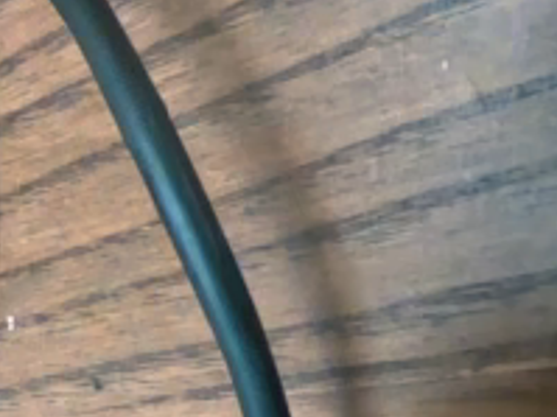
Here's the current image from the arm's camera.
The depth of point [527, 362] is 0.080 meters.
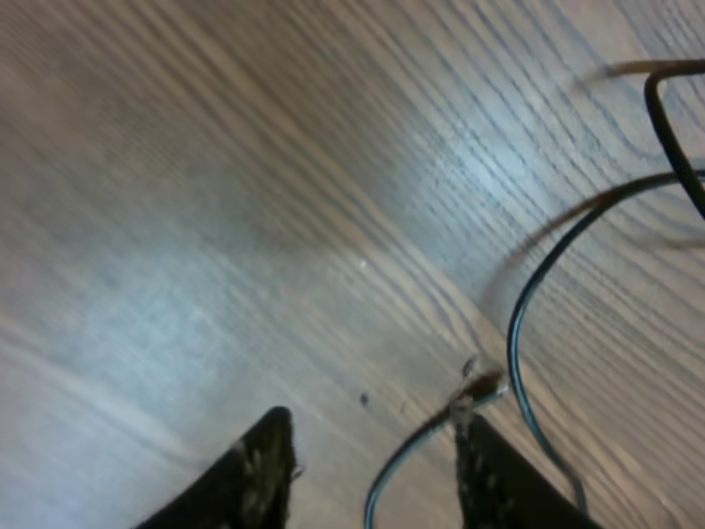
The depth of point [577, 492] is 0.268 meters.
